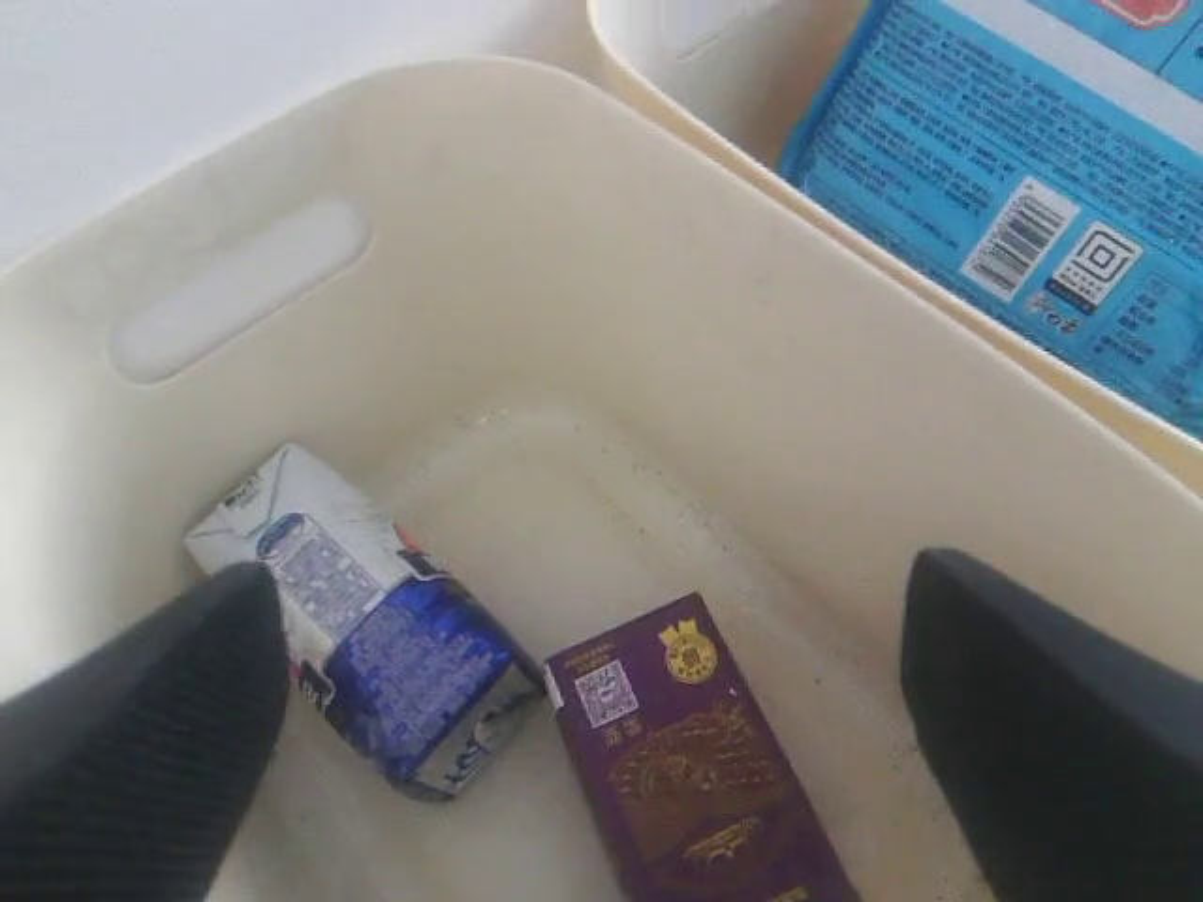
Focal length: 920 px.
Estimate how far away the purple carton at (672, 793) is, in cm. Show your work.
Real span ≈ 4.9 cm
Endpoints: (602, 830), (774, 741)
Apparent span = √((774 - 602)² + (830 - 741)²) = 194 px
Distance = focal length × real span / apparent span = 920 × 4.9 / 194 = 23.2 cm
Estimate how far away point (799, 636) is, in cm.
28.2
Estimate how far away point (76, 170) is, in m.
0.207
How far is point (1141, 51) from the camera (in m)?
0.234
